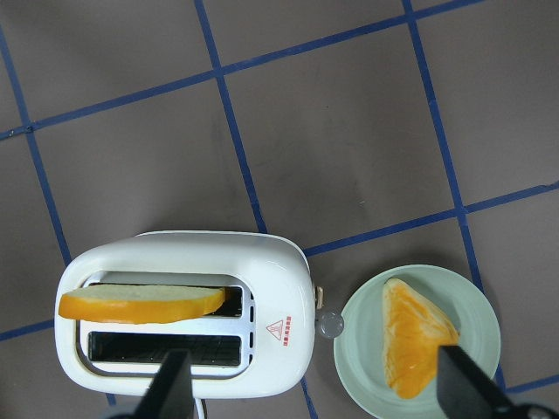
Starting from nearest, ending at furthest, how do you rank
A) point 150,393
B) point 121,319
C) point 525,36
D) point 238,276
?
point 150,393, point 121,319, point 238,276, point 525,36

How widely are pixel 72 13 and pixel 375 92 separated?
0.376 metres

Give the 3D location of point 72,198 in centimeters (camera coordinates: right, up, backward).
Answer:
(-25.8, 1.4, -50.2)

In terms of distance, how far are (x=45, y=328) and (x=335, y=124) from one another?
0.447 meters

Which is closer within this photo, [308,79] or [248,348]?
[248,348]

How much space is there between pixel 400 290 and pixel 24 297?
0.467 meters

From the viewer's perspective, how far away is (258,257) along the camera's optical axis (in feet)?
1.112

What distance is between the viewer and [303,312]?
337mm

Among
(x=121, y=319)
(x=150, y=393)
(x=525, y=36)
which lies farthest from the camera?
(x=525, y=36)

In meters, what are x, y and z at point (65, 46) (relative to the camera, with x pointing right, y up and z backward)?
(-0.262, 0.197, -0.489)

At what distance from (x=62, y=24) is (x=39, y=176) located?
0.186 meters

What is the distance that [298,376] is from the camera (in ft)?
1.127

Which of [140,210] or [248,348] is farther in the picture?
[140,210]

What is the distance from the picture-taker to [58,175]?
0.500m

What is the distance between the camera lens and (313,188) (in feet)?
1.630

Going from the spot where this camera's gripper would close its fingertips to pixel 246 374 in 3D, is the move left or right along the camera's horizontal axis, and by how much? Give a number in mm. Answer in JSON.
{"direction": "left", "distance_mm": 41}

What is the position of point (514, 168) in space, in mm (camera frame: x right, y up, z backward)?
(283, 49, -491)

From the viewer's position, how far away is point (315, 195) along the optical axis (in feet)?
1.631

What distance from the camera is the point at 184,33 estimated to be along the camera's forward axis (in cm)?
48.6

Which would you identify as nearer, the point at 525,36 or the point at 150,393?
the point at 150,393

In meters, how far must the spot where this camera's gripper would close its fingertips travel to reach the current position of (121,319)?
0.151

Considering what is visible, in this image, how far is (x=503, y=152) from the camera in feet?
1.607

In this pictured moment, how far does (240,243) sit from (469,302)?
1.001 ft

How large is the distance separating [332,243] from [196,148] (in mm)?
202

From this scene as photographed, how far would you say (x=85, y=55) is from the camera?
490 mm

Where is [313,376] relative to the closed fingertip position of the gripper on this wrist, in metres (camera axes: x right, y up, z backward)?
(0.028, -0.153, -0.353)

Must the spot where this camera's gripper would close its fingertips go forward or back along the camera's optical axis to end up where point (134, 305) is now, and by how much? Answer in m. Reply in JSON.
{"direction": "forward", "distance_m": 0.099}
